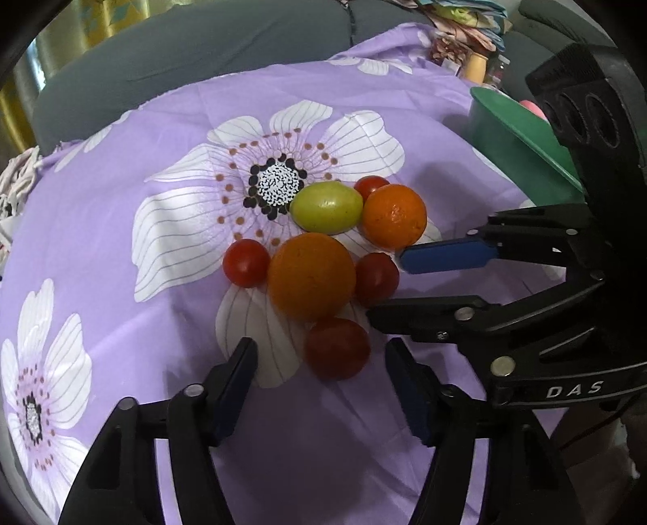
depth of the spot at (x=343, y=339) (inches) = 4.3
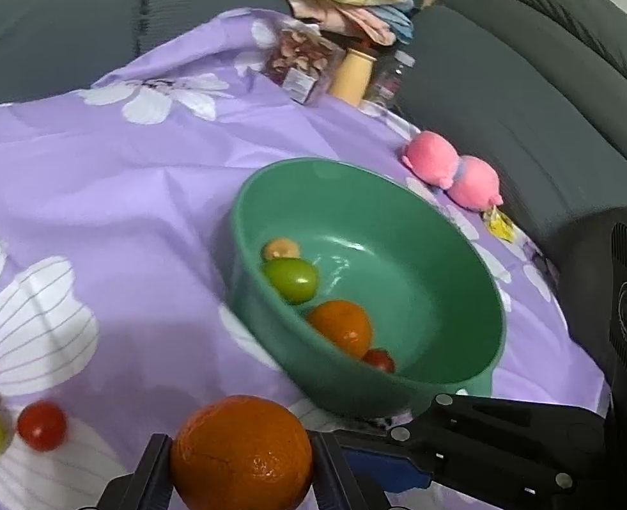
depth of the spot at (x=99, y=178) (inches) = 12.0
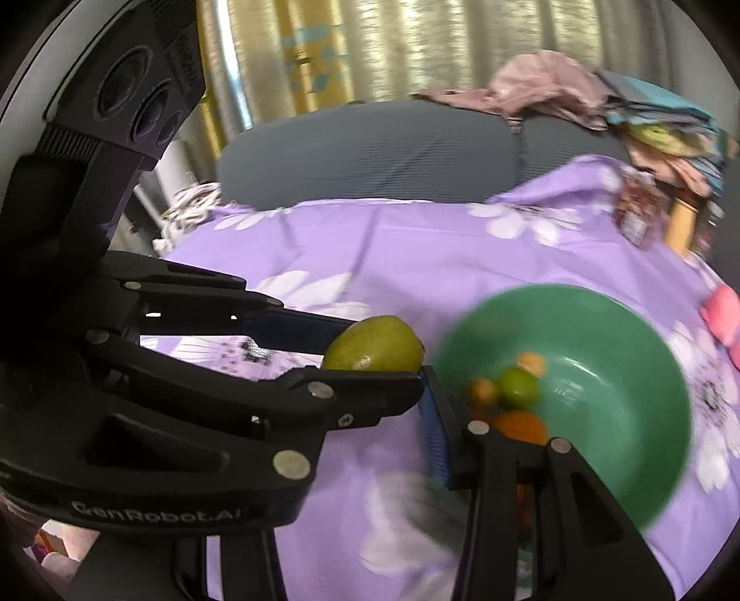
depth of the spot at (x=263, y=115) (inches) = 33.8
